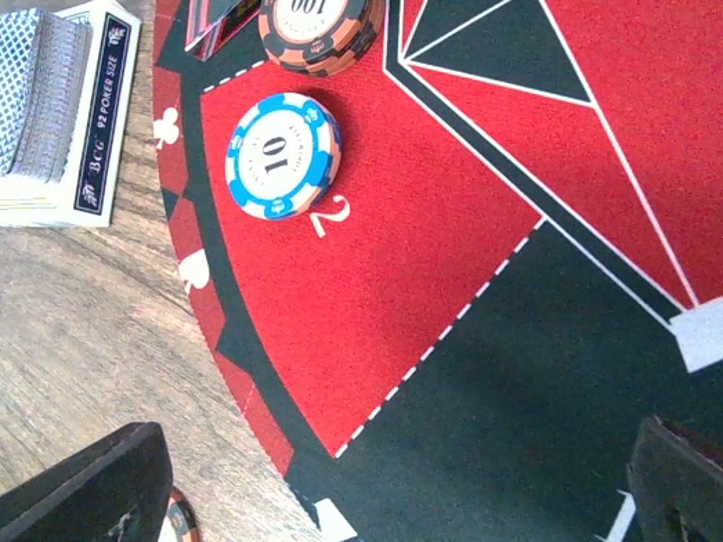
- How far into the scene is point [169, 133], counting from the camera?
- 20.8 cm.
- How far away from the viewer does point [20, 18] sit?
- 19.9 cm.
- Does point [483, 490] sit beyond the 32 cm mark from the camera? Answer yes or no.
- No.
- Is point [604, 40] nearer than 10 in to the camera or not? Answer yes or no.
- Yes.
